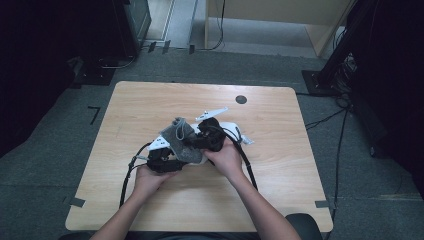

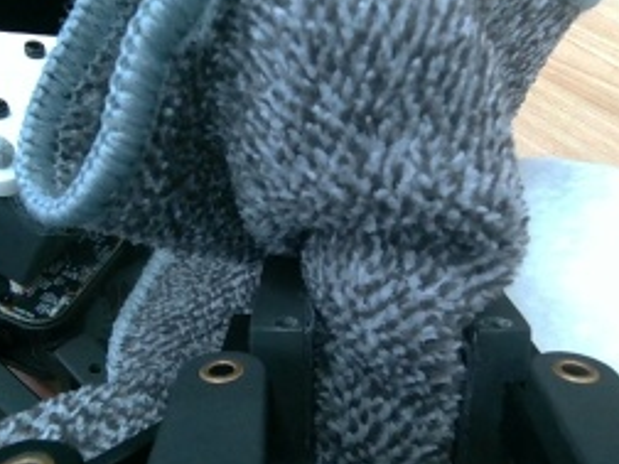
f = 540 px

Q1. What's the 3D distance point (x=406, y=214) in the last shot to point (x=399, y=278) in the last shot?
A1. 0.9 cm.

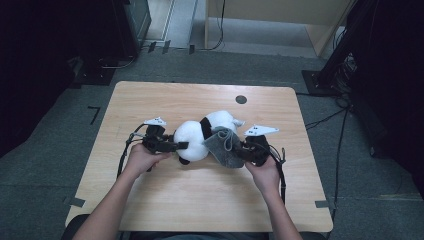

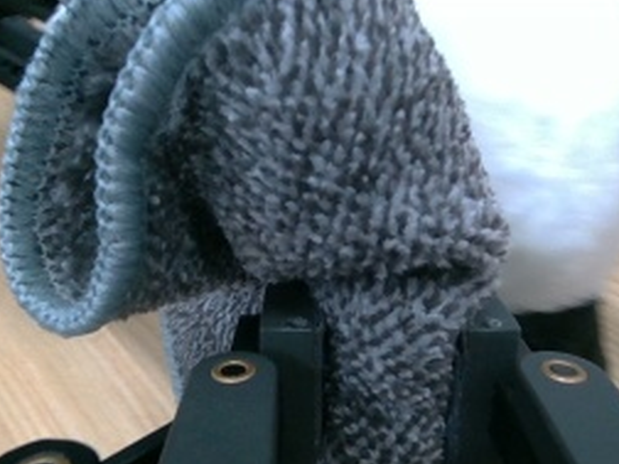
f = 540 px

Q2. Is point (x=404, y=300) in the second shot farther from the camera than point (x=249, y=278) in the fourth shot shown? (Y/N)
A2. N.

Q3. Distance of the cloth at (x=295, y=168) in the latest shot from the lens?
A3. 7.4 cm.

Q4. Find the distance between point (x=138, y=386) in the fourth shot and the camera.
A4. 20.9 cm.

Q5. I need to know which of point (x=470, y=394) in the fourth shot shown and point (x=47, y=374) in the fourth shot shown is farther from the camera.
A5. Point (x=47, y=374) in the fourth shot shown.

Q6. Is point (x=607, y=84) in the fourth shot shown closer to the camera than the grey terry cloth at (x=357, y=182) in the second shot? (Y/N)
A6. N.

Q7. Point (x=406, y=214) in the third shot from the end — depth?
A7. 7.1 cm.

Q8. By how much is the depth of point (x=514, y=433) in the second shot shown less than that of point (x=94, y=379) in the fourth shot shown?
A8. 14.2 cm.

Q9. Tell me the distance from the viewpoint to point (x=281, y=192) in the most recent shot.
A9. 7.6 cm.

